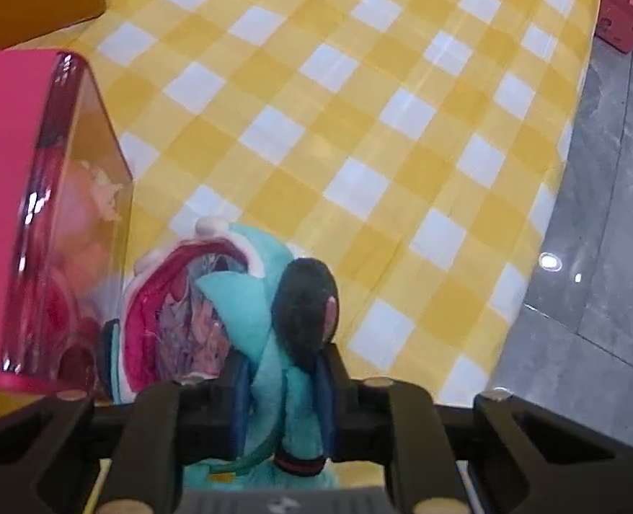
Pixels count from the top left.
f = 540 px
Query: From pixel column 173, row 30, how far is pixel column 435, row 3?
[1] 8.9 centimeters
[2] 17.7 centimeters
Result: 2
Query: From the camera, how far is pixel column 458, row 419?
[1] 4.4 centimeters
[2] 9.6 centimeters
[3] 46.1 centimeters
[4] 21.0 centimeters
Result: 2
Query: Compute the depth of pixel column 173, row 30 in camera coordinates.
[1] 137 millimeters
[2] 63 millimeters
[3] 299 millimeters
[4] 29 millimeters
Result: 3
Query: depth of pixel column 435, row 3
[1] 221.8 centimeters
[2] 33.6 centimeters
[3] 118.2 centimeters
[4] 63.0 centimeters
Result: 2
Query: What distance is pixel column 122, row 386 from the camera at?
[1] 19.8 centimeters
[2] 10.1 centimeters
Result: 1
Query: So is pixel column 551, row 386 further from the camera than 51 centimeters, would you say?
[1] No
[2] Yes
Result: 2
